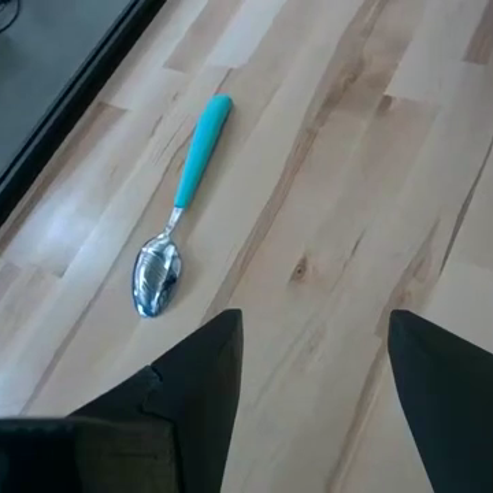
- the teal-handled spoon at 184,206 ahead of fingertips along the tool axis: 24 cm.
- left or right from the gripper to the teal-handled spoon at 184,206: Left.
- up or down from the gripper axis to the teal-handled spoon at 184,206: Down.
